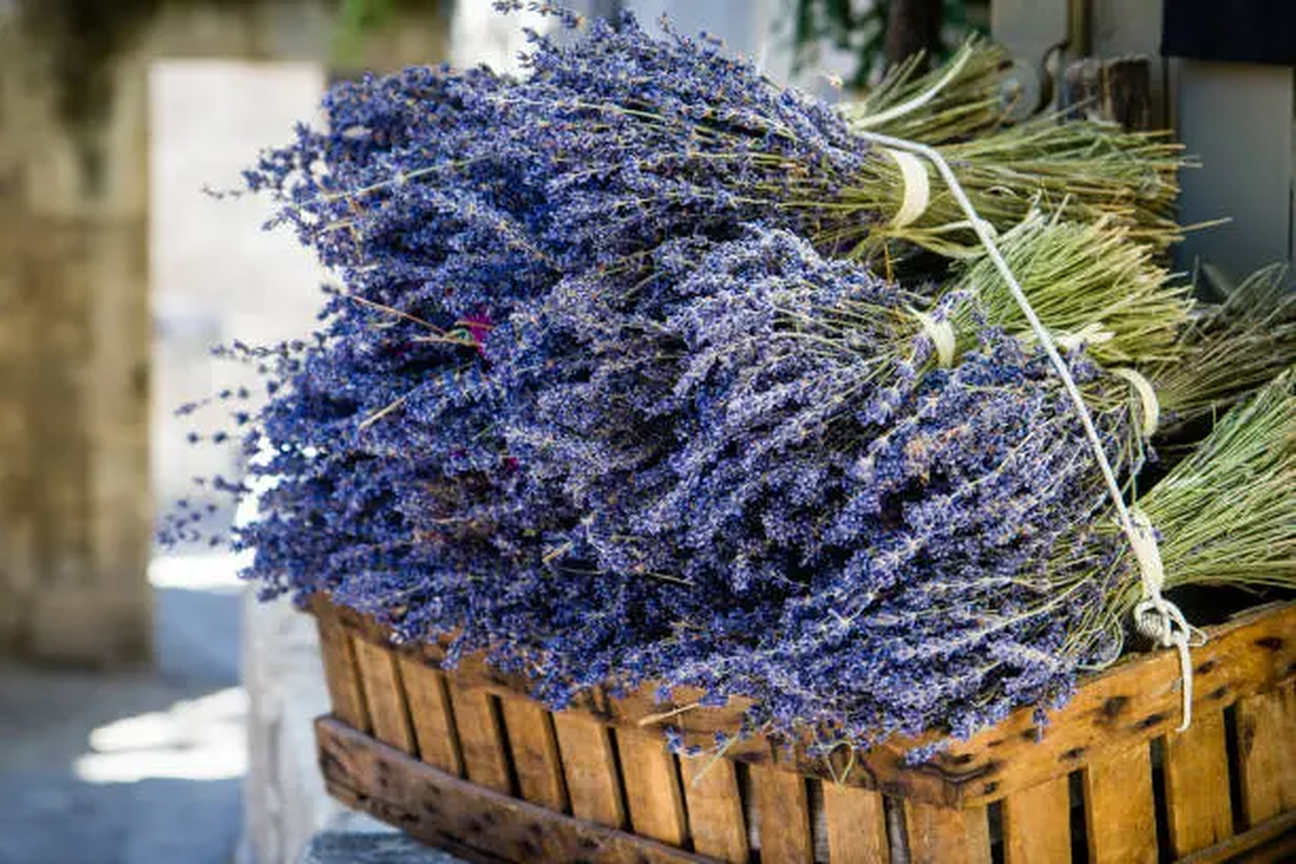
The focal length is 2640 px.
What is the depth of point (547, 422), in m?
1.463
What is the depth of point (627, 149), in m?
1.453
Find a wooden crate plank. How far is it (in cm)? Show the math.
Position in the image: (1110, 714)
Edge pixels: (907, 795), (1292, 638)
Apparent size = √((1292 − 907)² + (795 − 638)²) = 416 px
True size ≈ 23.0 cm
Depth = focal length × true size / apparent size = 2640 × 23.0 / 416 = 146.0 cm
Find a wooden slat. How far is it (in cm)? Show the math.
Position in the image: (1197, 784)
Edge pixels: (1195, 850), (1199, 712)
Apparent size = √((1199 − 1195)² + (850 − 712)²) = 138 px
True size ≈ 8.0 cm
Depth = focal length × true size / apparent size = 2640 × 8.0 / 138 = 153.0 cm
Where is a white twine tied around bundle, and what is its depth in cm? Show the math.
Position in the image: (1136, 526)
Edge pixels: (901, 106), (1186, 723)
Apparent size = √((1186 − 901)² + (723 − 106)²) = 680 px
True size ≈ 37.9 cm
Depth = focal length × true size / apparent size = 2640 × 37.9 / 680 = 147.1 cm
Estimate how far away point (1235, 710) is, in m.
1.562
